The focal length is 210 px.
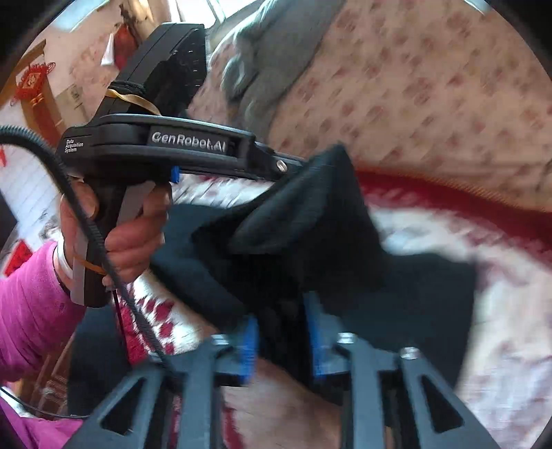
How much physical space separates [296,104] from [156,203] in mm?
470

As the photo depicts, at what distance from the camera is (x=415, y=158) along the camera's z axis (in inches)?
11.80

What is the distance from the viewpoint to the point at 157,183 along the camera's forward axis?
0.113 metres

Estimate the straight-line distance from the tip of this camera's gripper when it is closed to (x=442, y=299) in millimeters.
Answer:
140

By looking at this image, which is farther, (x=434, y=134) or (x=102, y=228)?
(x=434, y=134)

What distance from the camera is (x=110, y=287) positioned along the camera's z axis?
12.1 centimetres

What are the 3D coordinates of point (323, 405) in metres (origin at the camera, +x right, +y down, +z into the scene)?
(0.033, 0.118, 0.121)

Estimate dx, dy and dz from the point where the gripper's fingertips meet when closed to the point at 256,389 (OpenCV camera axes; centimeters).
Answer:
(-1.9, 8.4, 1.7)

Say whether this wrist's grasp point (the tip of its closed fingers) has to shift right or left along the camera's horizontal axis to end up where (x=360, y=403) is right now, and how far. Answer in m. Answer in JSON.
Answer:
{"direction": "right", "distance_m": 0.023}

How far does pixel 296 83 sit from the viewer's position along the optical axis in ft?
1.402

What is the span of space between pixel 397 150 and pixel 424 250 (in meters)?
0.231

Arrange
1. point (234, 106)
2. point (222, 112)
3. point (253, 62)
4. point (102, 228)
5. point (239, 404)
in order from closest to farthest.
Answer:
point (102, 228)
point (239, 404)
point (253, 62)
point (234, 106)
point (222, 112)

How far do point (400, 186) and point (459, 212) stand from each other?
4.47 inches

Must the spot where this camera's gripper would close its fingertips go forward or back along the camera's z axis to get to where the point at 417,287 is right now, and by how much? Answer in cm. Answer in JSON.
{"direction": "forward", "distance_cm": 2.5}

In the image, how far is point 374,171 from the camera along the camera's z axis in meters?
0.360

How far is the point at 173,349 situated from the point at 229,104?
68.2 cm

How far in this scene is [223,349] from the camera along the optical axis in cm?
7.8

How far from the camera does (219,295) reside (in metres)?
0.207

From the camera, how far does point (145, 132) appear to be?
7.2 centimetres

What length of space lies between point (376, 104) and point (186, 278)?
0.449 metres

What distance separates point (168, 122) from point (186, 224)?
10.52 inches

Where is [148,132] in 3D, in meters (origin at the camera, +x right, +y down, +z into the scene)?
(-0.058, -0.050, 0.072)

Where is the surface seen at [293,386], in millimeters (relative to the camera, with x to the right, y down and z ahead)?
(12, 111, 140)

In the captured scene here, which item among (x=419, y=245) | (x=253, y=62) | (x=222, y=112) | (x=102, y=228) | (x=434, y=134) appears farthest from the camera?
(x=222, y=112)

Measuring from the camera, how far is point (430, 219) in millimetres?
225

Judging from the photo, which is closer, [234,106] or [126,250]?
[126,250]
